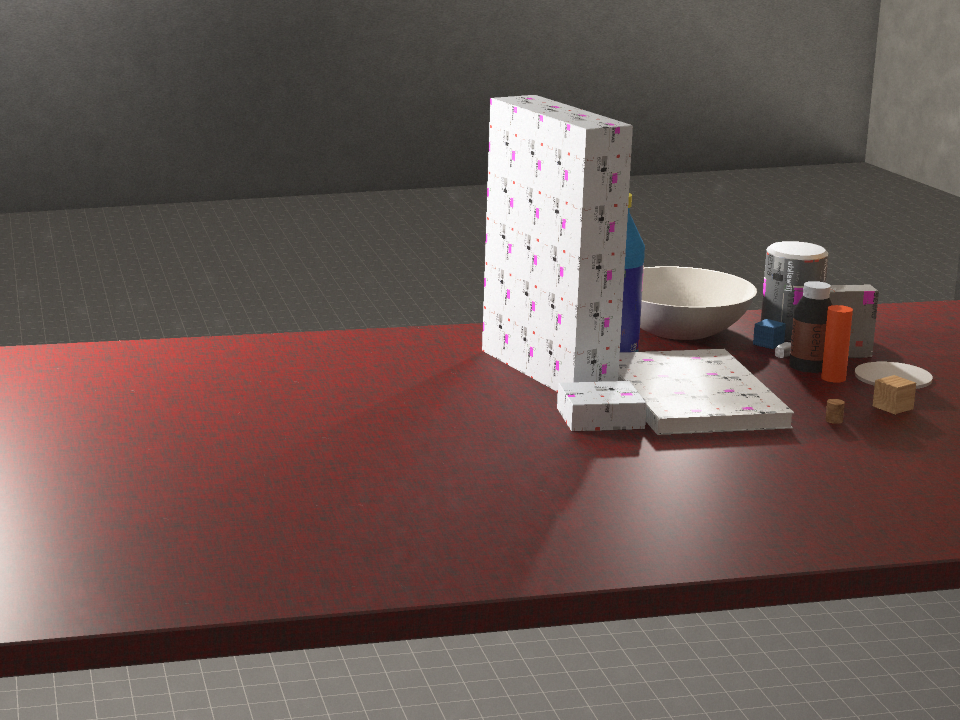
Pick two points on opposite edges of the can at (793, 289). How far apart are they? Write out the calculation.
Real span ≈ 12.1 cm
Edge pixels: (789, 342), (798, 242)
Apparent span = √((798 - 789)² + (342 - 242)²) = 100 px
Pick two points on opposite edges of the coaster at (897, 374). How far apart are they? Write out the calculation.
Real span ≈ 8.7 cm
Edge pixels: (855, 371), (932, 377)
Apparent span = √((932 - 855)² + (377 - 371)²) = 77 px
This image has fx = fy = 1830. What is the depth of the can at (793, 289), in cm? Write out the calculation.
Depth = focal length × real span / apparent span = 1830 × 12.1 / 100 = 221.4 cm
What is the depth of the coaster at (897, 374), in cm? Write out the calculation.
Depth = focal length × real span / apparent span = 1830 × 8.7 / 77 = 206.8 cm
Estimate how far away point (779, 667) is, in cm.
278.8
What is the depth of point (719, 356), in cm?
209.9
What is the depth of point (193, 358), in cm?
208.9
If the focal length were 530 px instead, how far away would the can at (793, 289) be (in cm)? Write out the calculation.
Depth = focal length × real span / apparent span = 530 × 12.1 / 100 = 64.1 cm
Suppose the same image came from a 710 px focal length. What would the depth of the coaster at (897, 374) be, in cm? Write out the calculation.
Depth = focal length × real span / apparent span = 710 × 8.7 / 77 = 80.2 cm
